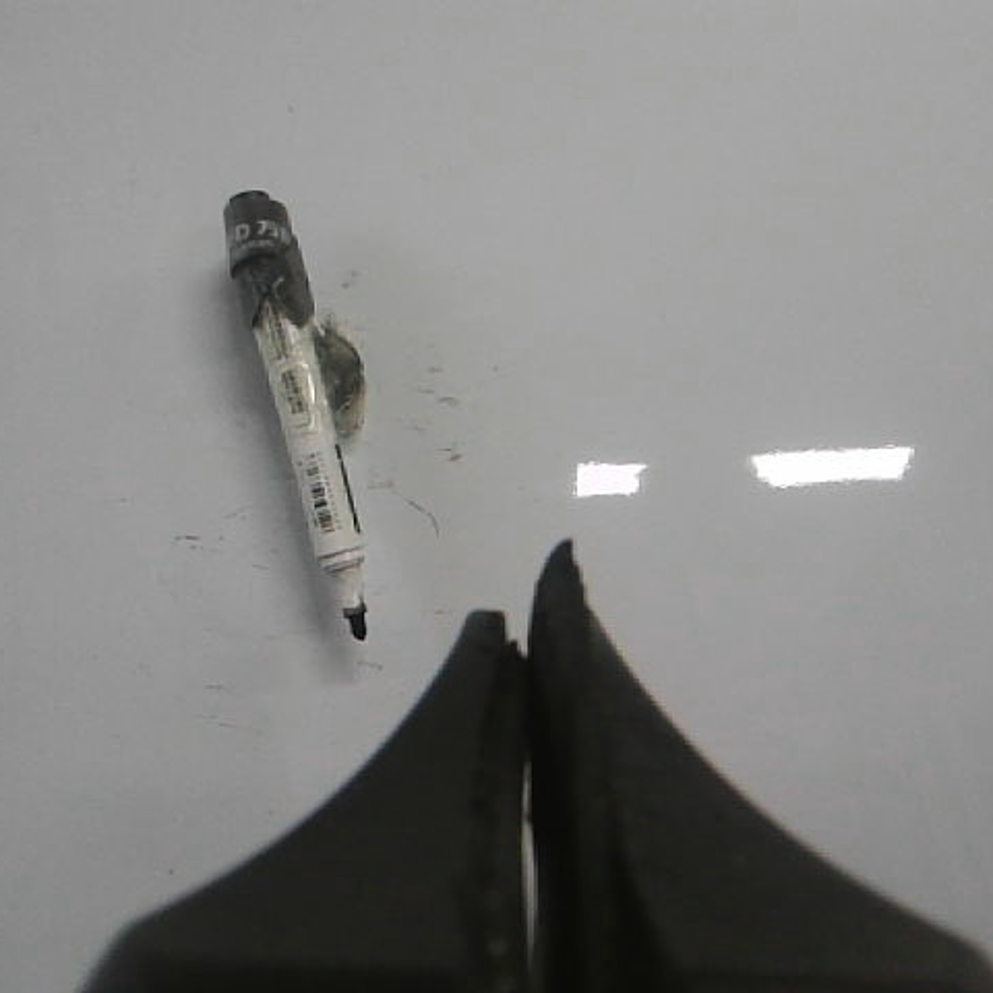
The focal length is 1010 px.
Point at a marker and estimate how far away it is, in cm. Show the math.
Location: (269, 274)
Opposite edges: (246, 194), (366, 613)
Size in the image = √((366 − 246)² + (613 − 194)²) = 436 px
Real size ≈ 13.1 cm
Distance = focal length × real size / size in the image = 1010 × 13.1 / 436 = 30.3 cm
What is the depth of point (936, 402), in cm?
33.2
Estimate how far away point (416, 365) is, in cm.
33.0
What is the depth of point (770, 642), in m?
0.324
